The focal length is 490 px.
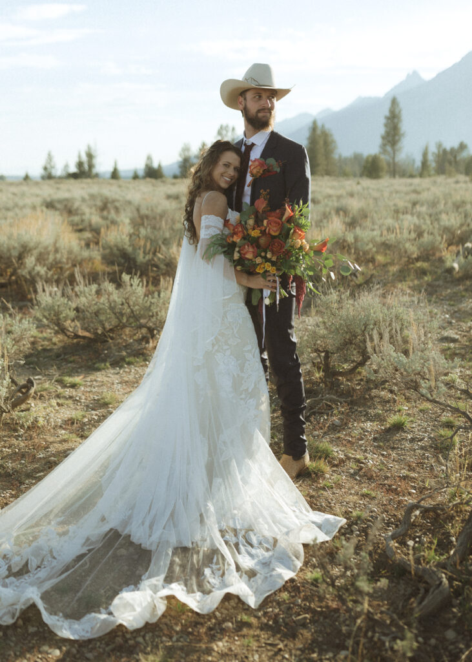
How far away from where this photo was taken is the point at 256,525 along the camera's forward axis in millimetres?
2670

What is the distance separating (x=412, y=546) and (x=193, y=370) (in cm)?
153

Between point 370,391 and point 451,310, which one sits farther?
point 451,310

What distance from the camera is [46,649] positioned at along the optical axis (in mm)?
2090

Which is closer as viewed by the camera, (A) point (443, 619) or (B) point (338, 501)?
(A) point (443, 619)

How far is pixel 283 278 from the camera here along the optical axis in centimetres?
317

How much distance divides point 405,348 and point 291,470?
85.5 inches

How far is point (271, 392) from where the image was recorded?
15.7 ft

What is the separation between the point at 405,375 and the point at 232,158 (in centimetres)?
249

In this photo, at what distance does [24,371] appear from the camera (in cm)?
545

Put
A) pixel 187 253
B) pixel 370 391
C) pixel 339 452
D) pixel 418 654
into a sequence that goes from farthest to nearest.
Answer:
pixel 370 391, pixel 339 452, pixel 187 253, pixel 418 654

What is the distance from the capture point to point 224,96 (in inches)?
136

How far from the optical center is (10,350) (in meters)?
5.12

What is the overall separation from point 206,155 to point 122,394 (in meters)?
2.77

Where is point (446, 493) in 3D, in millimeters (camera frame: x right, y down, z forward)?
(1283, 990, 3008)

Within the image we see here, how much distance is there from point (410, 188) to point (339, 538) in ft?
72.4

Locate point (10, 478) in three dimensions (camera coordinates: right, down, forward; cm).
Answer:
(-160, 105, 351)

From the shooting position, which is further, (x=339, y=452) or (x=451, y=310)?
(x=451, y=310)

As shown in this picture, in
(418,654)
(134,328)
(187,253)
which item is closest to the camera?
(418,654)

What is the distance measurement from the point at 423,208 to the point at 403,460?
36.9 feet

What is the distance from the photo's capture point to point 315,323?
5598 mm

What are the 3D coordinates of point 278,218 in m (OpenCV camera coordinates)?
(0.25, -0.65, 2.84)

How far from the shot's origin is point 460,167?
55438 mm
